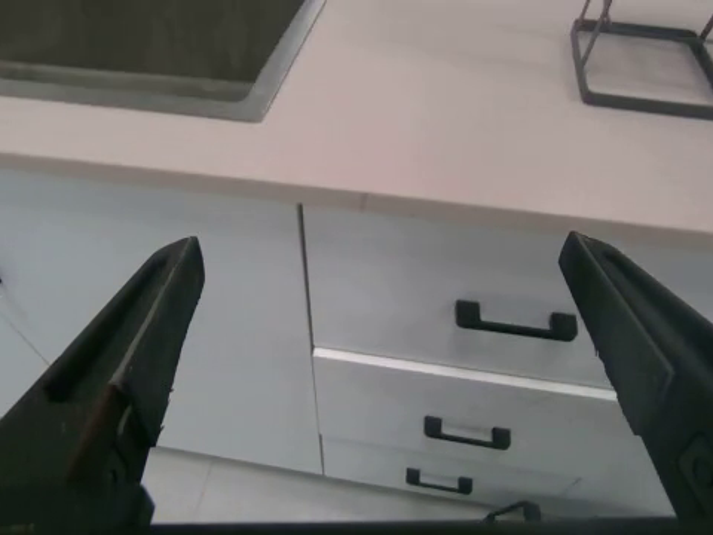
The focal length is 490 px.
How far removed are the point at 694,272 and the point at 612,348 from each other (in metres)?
0.316

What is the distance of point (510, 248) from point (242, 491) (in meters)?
0.801

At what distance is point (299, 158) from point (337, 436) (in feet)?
1.522

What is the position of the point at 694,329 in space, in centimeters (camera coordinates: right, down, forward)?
(6.2, 1.1, 8.9)

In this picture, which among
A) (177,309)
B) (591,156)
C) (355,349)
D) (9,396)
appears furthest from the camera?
(9,396)

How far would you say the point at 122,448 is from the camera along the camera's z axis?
80 mm

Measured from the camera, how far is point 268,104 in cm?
37.5

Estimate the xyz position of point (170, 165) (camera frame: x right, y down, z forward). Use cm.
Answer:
(-12.6, -6.8, 32.3)

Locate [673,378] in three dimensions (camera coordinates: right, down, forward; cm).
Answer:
(5.5, 1.9, 8.5)

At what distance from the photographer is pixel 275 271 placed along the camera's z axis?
41.3 cm

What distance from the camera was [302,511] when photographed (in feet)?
3.007

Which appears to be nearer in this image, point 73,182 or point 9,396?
point 73,182

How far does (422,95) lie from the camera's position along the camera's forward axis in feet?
1.299

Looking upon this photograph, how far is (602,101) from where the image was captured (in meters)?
0.398

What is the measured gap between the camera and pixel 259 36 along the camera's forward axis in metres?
0.692

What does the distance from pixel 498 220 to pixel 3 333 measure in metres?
0.598

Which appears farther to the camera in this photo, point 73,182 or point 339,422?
point 339,422

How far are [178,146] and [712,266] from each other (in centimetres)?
38.9

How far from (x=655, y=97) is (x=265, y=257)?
0.357 metres

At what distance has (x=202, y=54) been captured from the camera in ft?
2.362

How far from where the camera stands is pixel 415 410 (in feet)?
1.895

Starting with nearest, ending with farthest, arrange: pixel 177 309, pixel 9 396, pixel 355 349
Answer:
pixel 177 309, pixel 355 349, pixel 9 396
